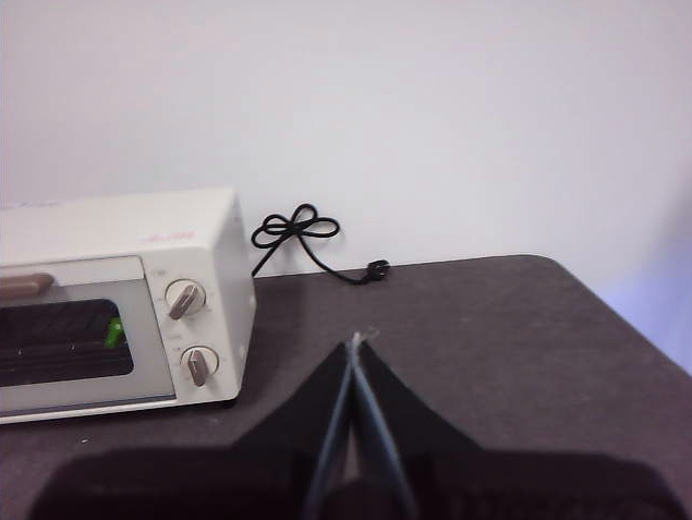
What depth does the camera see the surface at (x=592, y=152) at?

About 33.2 inches

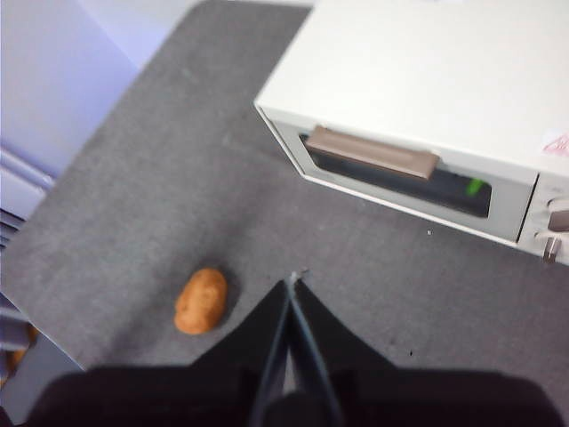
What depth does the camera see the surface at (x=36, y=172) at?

About 52.8 inches

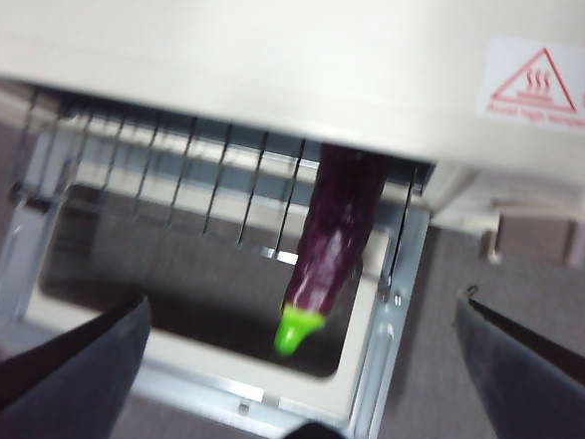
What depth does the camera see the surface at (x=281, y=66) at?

About 5.0 inches

